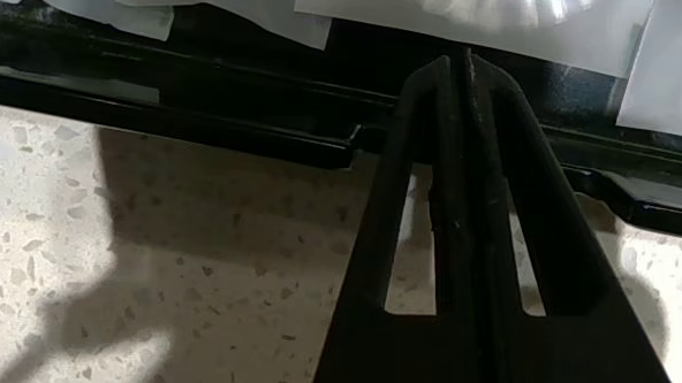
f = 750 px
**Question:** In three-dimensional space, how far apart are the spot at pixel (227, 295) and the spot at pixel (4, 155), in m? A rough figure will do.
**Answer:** About 0.06 metres apart.

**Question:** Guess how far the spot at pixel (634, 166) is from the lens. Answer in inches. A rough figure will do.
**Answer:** Its depth is about 6 inches.

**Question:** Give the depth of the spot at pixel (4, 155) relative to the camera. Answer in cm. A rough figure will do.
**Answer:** I'd say 17 centimetres.

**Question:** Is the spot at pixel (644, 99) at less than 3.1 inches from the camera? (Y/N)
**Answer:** N

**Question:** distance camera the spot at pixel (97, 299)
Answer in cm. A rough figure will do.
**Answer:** 18 centimetres or so.

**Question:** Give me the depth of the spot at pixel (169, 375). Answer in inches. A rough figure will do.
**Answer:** About 7 inches.

